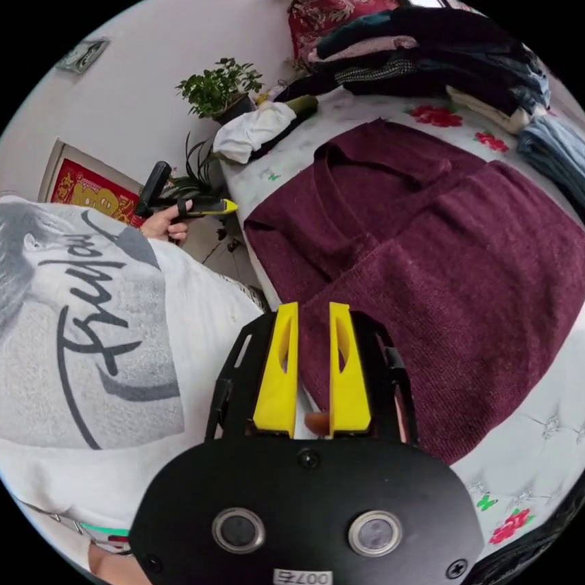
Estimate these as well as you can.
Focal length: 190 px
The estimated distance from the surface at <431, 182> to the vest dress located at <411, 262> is 6.3 inches.
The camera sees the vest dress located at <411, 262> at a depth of 8.9 inches.
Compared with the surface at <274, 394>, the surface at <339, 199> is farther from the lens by 10.3 inches.
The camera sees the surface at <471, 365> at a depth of 5.9 inches.
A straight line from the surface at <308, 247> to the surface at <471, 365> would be 11.4 inches long.
